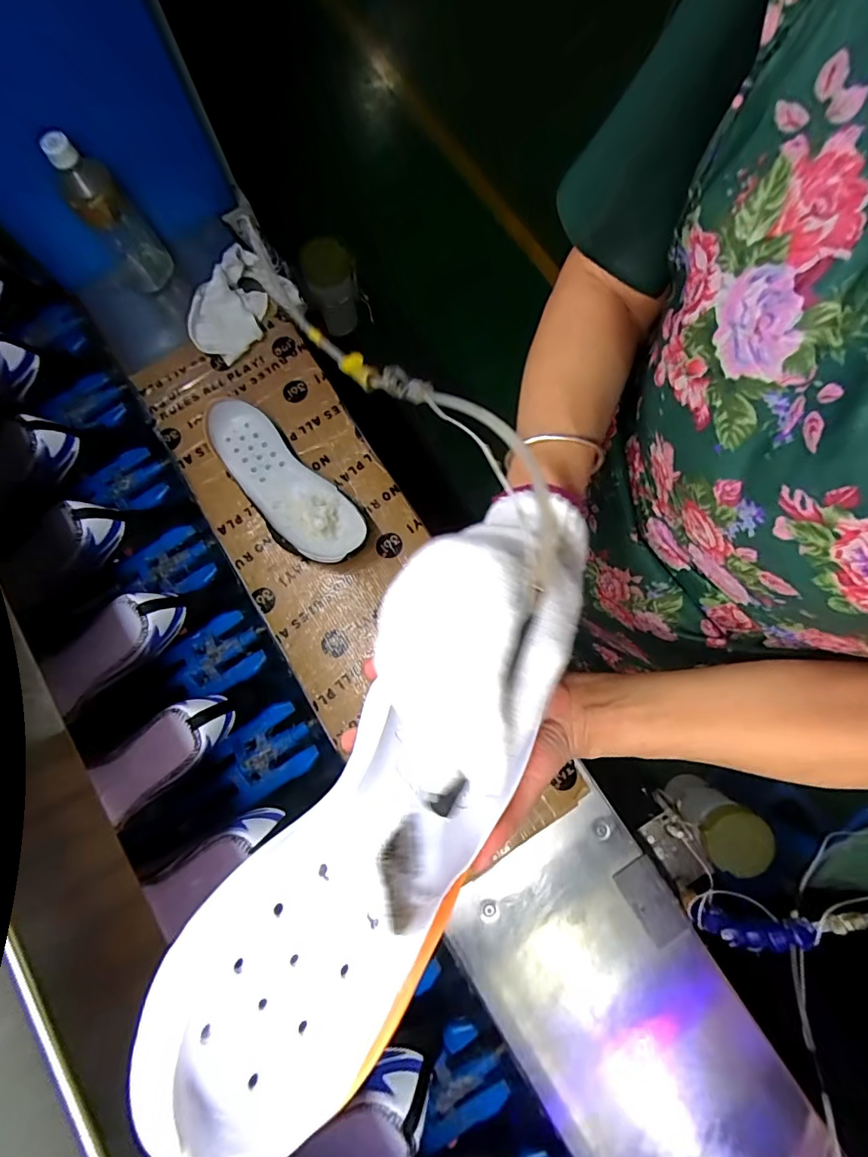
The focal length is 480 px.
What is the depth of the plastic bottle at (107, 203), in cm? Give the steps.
Edge pixels: (46, 132), (166, 289)
Real size ≈ 23.9 cm
Apparent size = √((166 - 46)² + (289 - 132)²) = 198 px
Depth = focal length · real size / apparent size = 480 · 23.9 / 198 = 57.9 cm
